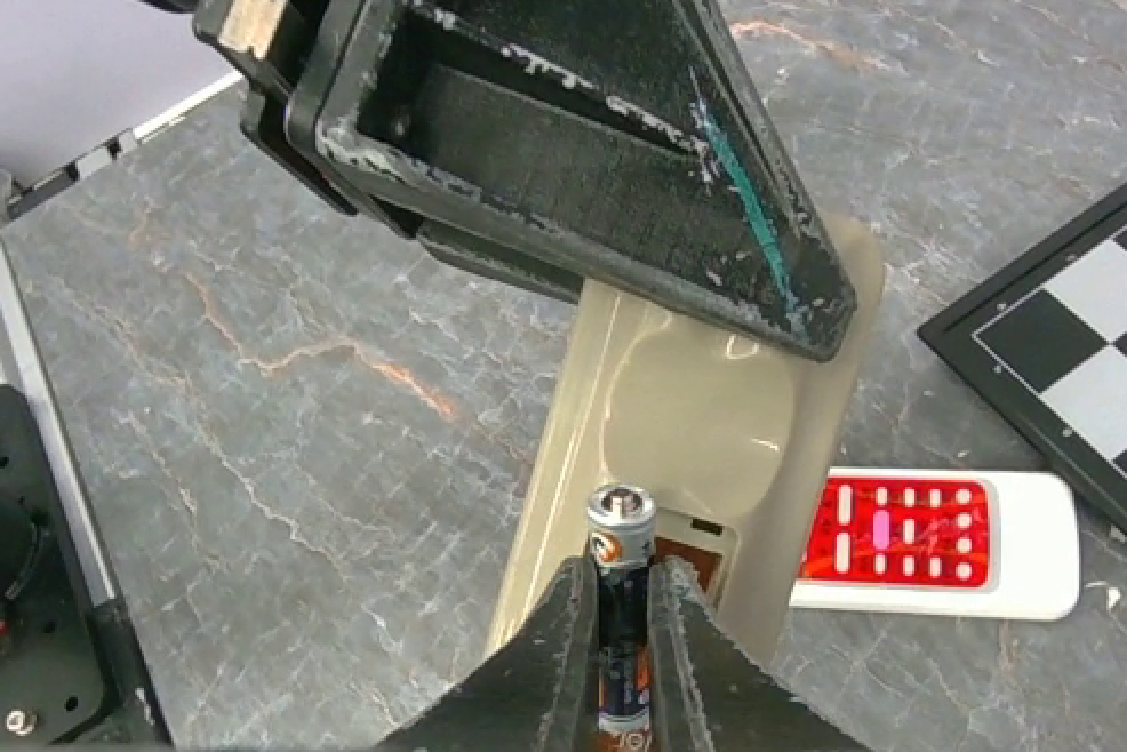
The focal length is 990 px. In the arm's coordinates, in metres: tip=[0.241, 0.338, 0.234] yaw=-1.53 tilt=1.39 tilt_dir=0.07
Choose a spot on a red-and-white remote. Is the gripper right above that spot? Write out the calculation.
Red-and-white remote: at (933, 540)
Going straight down, the gripper lands at: (624, 575)
Gap right in the picture ≈ 0.074 m
Gap up in the picture ≈ 0.089 m
Picture right, in the arm's axes = (cos(yaw), sin(yaw)) = (cos(-1.53), sin(-1.53)) = (0.041, -0.999)
Picture up, in the arm's axes = (-sin(yaw), cos(yaw)) = (0.999, 0.041)
Move = gap right * picture right + gap up * picture up = 0.074 * (0.041, -0.999) + 0.089 * (0.999, 0.041) = (0.092, -0.070) m
New position = tip + move = (0.241, 0.338) + (0.092, -0.070) = (0.333, 0.268) m
Distance to move = sqrt(0.092^2 + (-0.070)^2) = 0.116 m
Lined up (within 0.02 m)? 0.116 >= 0.02, so no
